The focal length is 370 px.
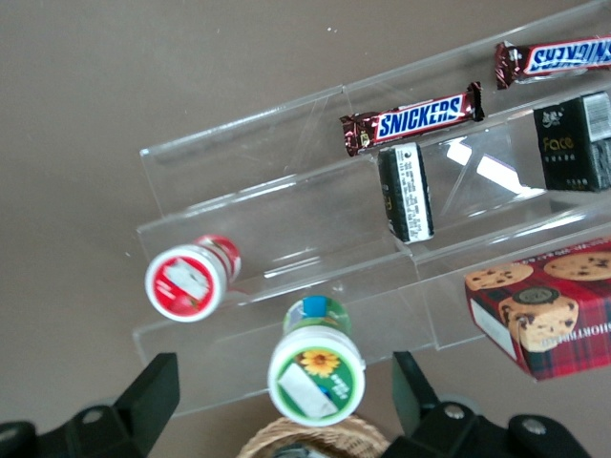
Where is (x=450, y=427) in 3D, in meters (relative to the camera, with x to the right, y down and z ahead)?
(0.034, 0.049, 0.089)

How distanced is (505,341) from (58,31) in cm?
53.0

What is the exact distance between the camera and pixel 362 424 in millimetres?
428

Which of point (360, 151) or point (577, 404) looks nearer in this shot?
point (360, 151)

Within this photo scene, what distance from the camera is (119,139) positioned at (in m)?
0.423

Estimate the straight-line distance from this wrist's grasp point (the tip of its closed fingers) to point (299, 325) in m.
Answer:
0.072

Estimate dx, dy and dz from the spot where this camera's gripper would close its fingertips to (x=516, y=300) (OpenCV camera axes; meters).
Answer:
(0.134, -0.011, 0.065)

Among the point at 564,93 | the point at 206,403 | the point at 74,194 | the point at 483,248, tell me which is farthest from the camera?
the point at 74,194

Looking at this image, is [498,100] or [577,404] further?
[577,404]

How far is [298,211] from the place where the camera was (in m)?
0.427

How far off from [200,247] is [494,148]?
0.328 m

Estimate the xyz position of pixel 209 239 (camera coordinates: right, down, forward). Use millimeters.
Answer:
(-90, 8, 329)

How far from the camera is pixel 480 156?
406mm

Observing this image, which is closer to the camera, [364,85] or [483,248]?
[483,248]

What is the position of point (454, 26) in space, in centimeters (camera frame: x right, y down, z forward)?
(15.8, -22.3, 39.8)

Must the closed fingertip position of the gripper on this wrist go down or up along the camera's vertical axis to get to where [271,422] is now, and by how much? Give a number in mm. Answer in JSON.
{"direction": "down", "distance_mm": 191}

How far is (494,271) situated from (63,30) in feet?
1.655

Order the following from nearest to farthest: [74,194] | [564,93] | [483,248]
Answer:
[483,248], [564,93], [74,194]

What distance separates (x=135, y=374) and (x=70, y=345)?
0.290 feet

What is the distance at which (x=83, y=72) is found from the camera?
41.4 cm

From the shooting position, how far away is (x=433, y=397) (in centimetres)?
10.6

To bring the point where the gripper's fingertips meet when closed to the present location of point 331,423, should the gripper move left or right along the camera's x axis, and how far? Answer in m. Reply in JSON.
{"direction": "right", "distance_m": 0.022}

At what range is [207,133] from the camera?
16.52 inches

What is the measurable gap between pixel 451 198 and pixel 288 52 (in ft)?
0.803

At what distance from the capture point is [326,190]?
0.423 metres

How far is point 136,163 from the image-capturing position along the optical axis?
0.426m

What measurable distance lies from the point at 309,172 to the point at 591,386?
0.431 meters
